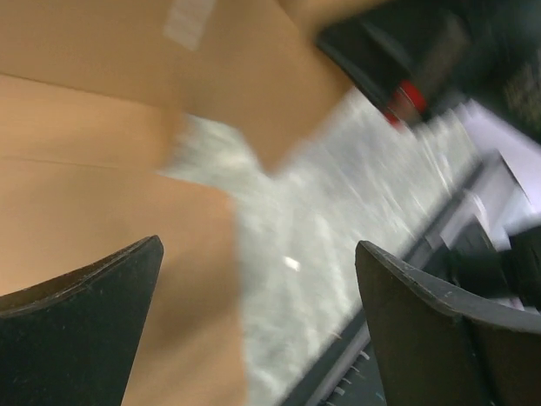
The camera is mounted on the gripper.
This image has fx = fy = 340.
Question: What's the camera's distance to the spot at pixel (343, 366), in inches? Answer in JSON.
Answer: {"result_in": 11}

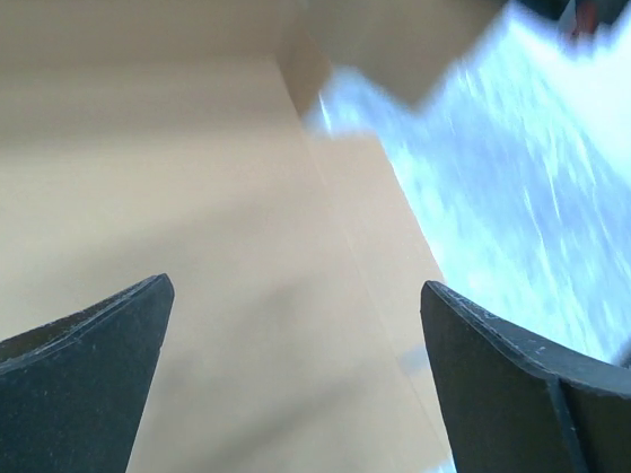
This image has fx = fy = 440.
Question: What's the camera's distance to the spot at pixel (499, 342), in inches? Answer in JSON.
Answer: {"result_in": 4}

